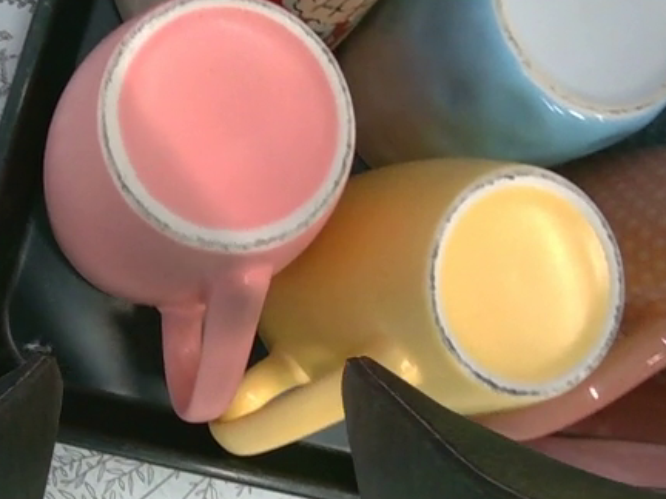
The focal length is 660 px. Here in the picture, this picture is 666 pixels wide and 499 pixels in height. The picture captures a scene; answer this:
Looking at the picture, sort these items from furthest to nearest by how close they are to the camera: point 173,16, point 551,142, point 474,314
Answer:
point 551,142 > point 474,314 > point 173,16

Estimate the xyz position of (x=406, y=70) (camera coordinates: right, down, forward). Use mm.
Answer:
(22, -56, 217)

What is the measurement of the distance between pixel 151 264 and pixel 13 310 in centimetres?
9.4

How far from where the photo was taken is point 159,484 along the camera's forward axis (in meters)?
0.230

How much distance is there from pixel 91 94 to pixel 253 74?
0.035 meters

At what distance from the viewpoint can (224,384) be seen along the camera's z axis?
178mm

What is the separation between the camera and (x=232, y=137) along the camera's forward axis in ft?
0.465

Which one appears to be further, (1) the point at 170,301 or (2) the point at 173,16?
(1) the point at 170,301

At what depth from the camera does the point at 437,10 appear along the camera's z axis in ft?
0.655

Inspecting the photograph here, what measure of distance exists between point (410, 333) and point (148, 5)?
13.3cm

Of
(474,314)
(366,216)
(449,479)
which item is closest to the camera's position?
(449,479)

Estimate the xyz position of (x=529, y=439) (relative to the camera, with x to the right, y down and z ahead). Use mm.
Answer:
(62, 62, 225)

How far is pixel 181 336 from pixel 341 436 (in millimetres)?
101

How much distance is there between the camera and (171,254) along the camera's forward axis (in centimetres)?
14.1

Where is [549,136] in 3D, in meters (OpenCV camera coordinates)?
(0.060, -0.032, 0.202)

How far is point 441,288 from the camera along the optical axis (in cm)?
15.9

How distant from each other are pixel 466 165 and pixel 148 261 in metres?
0.085

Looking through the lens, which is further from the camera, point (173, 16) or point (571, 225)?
point (571, 225)

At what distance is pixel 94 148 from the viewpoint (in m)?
0.134

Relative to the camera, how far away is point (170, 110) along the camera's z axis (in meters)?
0.137

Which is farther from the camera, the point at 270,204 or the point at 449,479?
the point at 270,204

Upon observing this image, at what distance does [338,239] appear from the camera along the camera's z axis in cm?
18.7

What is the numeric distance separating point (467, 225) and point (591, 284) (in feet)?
0.122
